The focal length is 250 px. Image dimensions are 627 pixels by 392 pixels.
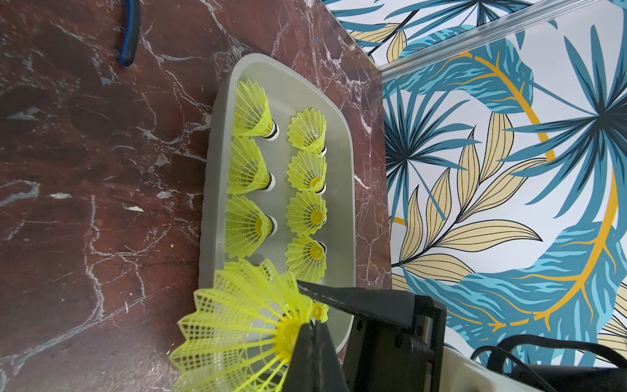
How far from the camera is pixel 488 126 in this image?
2.146ft

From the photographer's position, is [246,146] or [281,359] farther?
[246,146]

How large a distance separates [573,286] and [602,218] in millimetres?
144

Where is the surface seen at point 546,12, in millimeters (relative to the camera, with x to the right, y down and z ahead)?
(550, -405, 589)

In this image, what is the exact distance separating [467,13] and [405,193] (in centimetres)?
45.5

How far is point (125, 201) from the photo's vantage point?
225mm

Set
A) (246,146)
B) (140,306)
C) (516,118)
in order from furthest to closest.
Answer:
1. (516,118)
2. (246,146)
3. (140,306)

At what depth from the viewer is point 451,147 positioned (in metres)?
0.703

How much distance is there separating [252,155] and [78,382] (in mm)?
223

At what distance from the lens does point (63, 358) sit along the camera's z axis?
18.9 cm

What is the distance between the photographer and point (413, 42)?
27.96 inches

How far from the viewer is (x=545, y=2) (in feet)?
1.918

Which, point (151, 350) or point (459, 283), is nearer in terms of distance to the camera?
point (151, 350)

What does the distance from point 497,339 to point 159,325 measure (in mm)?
731

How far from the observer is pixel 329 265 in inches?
17.52

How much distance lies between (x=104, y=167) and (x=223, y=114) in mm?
108

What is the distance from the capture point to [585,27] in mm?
559

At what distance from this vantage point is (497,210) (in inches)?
24.92

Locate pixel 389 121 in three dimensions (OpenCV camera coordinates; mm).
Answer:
(245, -227, 816)

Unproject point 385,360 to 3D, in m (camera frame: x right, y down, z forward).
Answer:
(0.048, 0.103, 0.173)

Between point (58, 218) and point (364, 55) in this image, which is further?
point (364, 55)

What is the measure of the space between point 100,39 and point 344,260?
0.393 metres

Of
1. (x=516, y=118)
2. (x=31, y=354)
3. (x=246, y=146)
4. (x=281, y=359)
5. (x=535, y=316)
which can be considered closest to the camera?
(x=281, y=359)
